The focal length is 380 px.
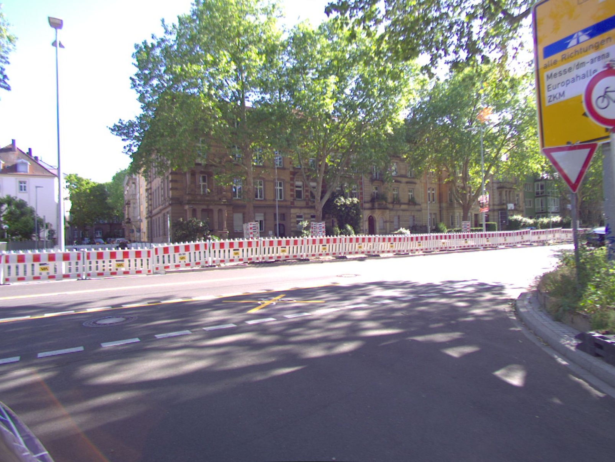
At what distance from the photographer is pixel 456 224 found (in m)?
57.8

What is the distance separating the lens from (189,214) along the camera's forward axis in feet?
118

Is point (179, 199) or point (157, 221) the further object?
point (157, 221)

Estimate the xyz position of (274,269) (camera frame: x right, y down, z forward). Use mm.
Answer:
(-1360, 1551, 15929)

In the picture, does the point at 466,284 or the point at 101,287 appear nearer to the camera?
the point at 466,284

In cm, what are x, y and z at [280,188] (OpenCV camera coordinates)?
(-306, -485, 4465)

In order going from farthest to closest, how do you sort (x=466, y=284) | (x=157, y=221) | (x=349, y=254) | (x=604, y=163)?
(x=604, y=163)
(x=157, y=221)
(x=349, y=254)
(x=466, y=284)

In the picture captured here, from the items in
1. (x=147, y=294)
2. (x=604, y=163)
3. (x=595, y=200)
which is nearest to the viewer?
(x=147, y=294)

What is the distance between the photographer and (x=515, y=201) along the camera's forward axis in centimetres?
6784

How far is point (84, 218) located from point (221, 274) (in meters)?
65.9

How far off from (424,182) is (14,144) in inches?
2528

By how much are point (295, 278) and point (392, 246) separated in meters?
9.43

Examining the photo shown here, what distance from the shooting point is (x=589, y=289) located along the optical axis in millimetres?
6091

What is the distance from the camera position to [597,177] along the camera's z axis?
56.9 meters

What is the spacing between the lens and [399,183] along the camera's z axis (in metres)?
54.2

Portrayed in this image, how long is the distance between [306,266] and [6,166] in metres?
63.3

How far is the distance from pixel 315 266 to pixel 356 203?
3066 centimetres

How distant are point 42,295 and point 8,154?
65.7 meters

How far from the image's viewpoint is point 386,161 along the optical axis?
39401 mm

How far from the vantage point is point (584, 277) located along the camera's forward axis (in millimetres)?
6304

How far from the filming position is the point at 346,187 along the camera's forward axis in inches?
1687

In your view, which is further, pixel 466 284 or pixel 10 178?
pixel 10 178

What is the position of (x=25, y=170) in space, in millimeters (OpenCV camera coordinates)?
(-43321, -9013, 59702)
